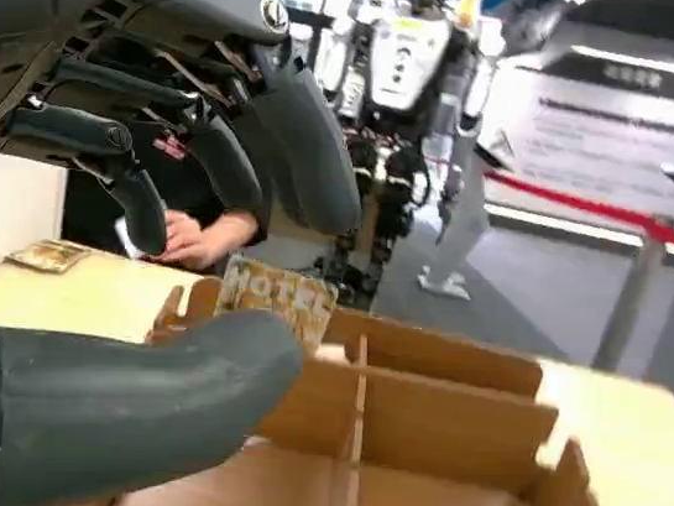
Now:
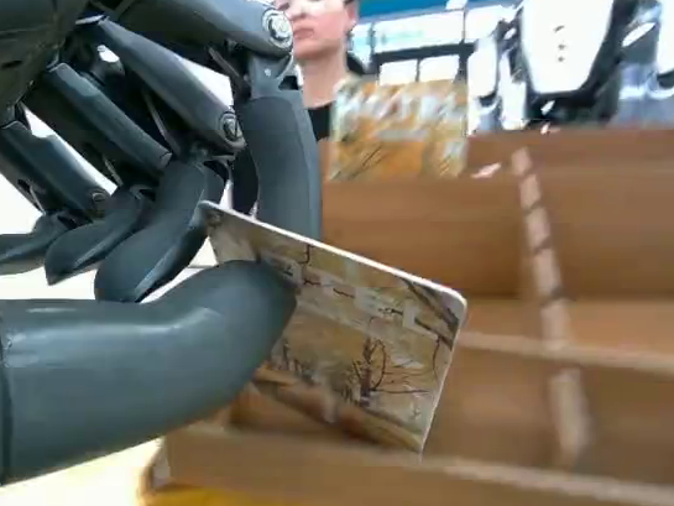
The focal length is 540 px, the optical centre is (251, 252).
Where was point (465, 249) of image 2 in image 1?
[294, 415]
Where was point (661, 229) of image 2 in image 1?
[437, 428]
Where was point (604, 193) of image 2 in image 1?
[407, 396]
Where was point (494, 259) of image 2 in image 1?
[314, 427]
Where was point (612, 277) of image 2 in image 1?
[395, 453]
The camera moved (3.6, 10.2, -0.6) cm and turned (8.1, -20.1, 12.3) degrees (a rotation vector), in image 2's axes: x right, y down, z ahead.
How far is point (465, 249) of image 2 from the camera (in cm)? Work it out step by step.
In image 1: (294, 415)
Lens distortion: small
With the camera's turn undone = (294, 415) rotated by (-8.1, 20.1, -12.3) degrees = (558, 489)
Parallax in y = 489 - 249 = 240 px
Pixels from centre = 489 - 252 = 237 px
Depth = (focal length · move down - pixels from centre · move ahead) / parallax = (540 · 10.2 - 237 · (-0.6)) / 240 = (5508 - (-142.2)) / 240 = 5650.2 / 240 = 23.5 cm
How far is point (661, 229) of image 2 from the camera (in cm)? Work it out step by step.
In image 1: (437, 428)
Lens distortion: small
With the camera's turn undone = (437, 428) rotated by (-8.1, 20.1, -12.3) degrees = (769, 490)
Parallax in y = 490 - 229 = 261 px
Pixels from centre = 490 - 252 = 238 px
Depth = (focal length · move down - pixels from centre · move ahead) / parallax = (540 · 10.2 - 238 · (-0.6)) / 261 = (5508 - (-142.8)) / 261 = 5650.8 / 261 = 21.7 cm
